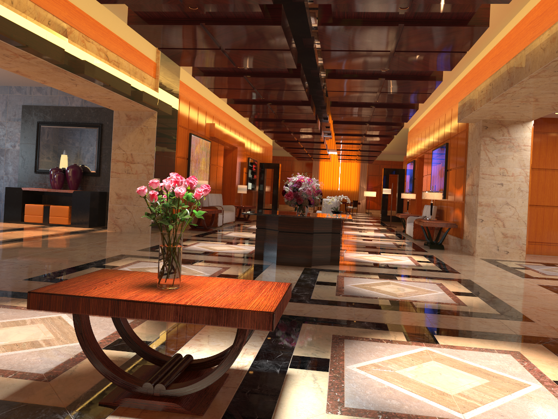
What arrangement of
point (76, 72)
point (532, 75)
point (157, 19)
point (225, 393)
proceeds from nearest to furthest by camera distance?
point (225, 393)
point (532, 75)
point (157, 19)
point (76, 72)

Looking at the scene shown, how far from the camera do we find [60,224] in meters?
11.4

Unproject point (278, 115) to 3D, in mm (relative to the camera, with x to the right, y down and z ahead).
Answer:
(-8, -2139, 13828)

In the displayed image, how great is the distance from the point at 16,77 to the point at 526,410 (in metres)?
12.3

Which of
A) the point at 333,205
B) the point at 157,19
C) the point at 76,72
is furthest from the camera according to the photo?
the point at 333,205

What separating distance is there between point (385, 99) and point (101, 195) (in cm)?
715

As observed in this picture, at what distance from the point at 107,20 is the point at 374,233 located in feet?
31.1

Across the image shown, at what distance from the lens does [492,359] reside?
3.28 m

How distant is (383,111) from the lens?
12.3m

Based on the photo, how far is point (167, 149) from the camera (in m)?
11.6

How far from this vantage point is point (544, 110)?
8407mm

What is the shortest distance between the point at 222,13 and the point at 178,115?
628cm

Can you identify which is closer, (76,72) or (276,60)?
(76,72)

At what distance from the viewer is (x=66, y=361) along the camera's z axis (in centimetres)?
284

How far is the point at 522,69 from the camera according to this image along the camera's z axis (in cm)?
652

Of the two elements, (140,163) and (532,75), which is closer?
(532,75)

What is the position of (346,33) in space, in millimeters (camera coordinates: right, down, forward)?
(918, -2140, 6584)

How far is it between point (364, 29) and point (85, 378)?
5397 millimetres

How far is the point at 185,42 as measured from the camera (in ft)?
24.3

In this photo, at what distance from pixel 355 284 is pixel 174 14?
4.26 m

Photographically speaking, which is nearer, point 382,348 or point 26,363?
point 26,363

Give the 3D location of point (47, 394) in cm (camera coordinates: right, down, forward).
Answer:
(-115, 101, 239)

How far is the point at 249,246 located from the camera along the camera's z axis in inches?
364
